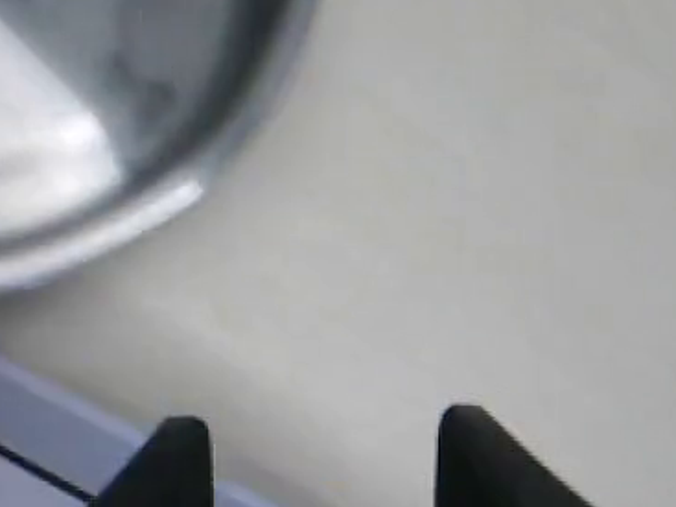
which is nearer, pixel (122, 478) or pixel (400, 332)
Pixel (122, 478).
Is pixel (407, 406) nearer the camera than pixel (151, 502), or is it the reverse?
Pixel (151, 502).
Quick sanity check: pixel (645, 102) more than 20 centimetres out from the camera? True or false?
True.
If I'm looking through this camera, how far away is pixel (382, 377), in centimetres?
24.5 centimetres.
